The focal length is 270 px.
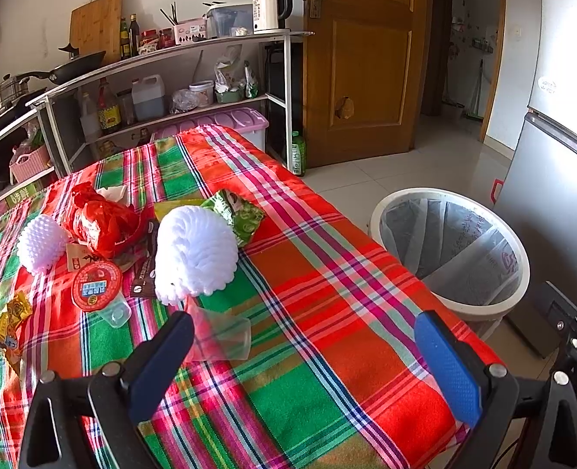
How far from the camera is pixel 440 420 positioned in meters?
0.112

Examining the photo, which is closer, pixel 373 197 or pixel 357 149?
pixel 373 197

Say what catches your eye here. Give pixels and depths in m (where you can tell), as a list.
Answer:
- crumpled red plastic bag (99,220): 0.188 m
- yellow wrapper (11,323)
- larger (194,254): 0.152 m
- smaller (41,243)
- clear plastic cup (225,338)
- round red foil lid (97,287): 0.153 m

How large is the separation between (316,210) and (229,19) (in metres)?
1.145

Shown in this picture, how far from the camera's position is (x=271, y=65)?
117.4cm

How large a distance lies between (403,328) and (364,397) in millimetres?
60

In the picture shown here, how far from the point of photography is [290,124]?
1.092 m

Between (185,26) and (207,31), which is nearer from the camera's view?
(185,26)

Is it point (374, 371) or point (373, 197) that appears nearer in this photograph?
point (374, 371)

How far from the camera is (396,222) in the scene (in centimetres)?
39.6

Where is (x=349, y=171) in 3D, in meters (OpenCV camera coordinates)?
(0.325, -0.337, 1.384)

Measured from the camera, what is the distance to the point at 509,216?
1.901 feet

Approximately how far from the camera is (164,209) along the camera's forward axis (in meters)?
0.228

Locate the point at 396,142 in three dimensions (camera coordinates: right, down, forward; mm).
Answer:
(671, -578, 1508)

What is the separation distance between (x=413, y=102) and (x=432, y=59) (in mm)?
1430

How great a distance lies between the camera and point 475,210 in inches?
14.08

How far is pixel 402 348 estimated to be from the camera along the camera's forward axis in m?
0.156

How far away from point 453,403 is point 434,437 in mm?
83
